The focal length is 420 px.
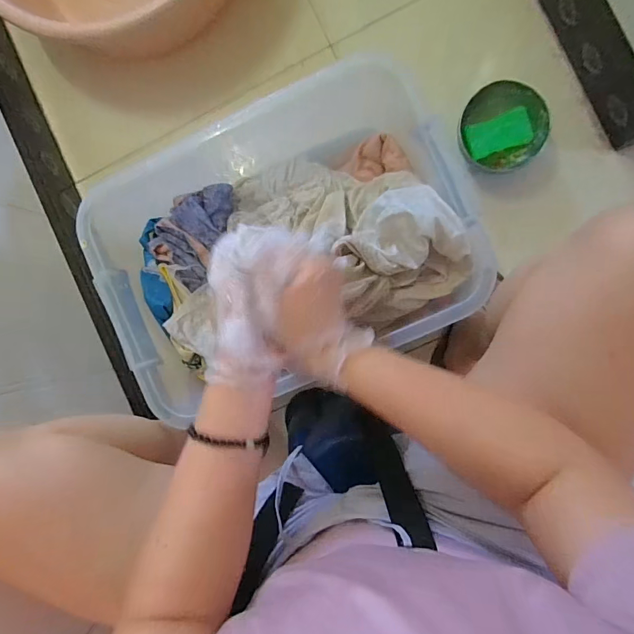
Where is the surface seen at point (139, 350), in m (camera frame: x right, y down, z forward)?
(-0.233, 0.044, 0.551)

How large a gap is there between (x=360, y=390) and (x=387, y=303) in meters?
0.23

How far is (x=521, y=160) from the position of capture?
28.89 inches

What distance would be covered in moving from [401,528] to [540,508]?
0.393 ft

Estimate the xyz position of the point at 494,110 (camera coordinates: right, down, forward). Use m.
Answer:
(0.304, -0.353, 0.719)

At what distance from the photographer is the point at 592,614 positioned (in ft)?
0.67

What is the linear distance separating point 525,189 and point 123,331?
0.73m

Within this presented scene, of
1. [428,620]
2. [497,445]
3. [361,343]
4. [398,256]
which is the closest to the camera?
[428,620]

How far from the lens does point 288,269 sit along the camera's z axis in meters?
0.32

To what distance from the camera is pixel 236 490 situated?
327 millimetres

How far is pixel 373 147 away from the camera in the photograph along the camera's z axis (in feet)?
1.98

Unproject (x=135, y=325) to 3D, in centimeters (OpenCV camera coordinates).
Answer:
(-24.2, 1.1, 56.2)

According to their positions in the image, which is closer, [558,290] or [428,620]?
[428,620]

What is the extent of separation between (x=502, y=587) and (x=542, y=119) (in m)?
0.72

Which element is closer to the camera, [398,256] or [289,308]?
[289,308]

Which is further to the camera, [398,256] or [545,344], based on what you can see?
[398,256]

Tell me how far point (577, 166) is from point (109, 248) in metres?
0.80

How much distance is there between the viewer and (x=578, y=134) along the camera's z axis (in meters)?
0.76

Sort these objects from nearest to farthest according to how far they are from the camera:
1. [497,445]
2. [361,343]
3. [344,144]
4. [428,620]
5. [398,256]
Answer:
[428,620] → [497,445] → [361,343] → [398,256] → [344,144]

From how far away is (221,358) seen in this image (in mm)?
336

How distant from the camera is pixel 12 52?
86.7 centimetres

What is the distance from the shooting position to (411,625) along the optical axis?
220 mm

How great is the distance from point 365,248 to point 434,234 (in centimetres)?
8.2
